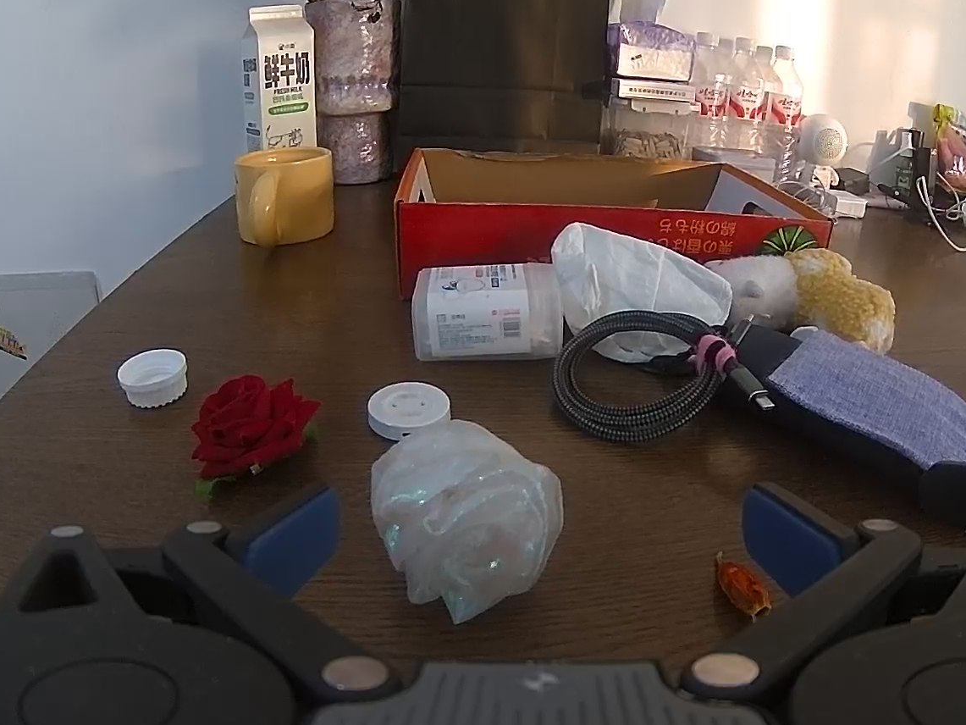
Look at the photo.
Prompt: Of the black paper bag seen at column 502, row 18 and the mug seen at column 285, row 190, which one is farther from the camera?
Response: the black paper bag

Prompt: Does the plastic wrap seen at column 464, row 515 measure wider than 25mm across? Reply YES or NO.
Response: YES.

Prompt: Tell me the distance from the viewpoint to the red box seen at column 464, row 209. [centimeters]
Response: The depth is 41.0cm.

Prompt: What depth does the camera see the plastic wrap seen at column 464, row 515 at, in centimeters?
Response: Its depth is about 17.3cm.

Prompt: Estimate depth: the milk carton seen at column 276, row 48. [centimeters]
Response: Approximately 62.9cm.

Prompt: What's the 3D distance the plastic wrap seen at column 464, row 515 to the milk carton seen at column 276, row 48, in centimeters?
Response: Looks like 65.7cm.

